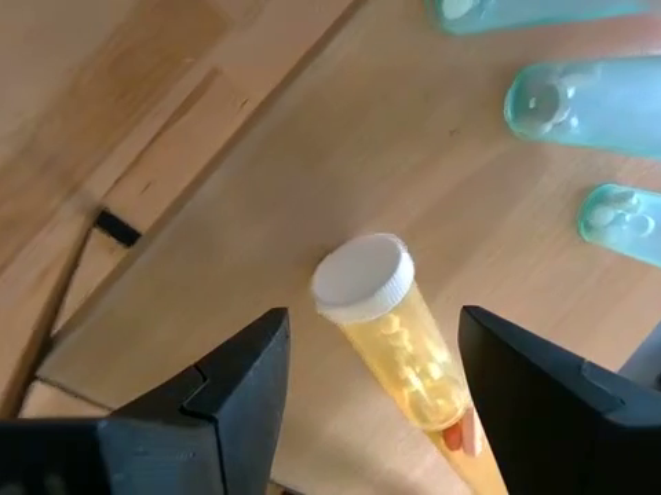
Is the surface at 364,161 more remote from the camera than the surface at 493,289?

No

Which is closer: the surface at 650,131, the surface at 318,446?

surface at 650,131

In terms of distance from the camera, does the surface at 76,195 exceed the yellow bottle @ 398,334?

Yes

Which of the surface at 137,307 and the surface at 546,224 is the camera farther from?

surface at 546,224

